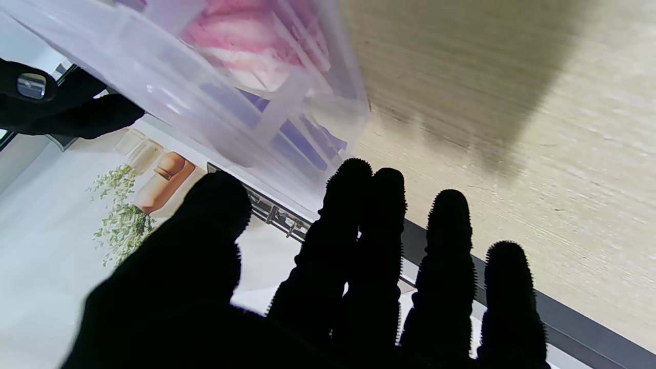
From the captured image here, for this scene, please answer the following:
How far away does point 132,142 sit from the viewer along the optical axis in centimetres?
69.4

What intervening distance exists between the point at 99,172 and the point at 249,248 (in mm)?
466

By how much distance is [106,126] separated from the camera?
266 mm

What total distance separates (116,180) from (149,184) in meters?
0.106

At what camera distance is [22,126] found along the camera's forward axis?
8.48 inches

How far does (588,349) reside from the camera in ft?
1.259

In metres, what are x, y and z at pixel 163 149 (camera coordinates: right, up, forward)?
(-0.408, 0.087, 0.662)

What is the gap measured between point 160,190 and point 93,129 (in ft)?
1.312

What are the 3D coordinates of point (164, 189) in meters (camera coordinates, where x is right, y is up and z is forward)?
(-0.379, -0.009, 0.618)

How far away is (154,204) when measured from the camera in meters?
0.609

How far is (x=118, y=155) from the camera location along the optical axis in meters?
0.690

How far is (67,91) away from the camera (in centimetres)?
22.6

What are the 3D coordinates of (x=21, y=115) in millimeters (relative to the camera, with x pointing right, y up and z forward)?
(-237, 53, 207)

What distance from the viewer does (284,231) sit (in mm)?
534

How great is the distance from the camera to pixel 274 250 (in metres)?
0.522
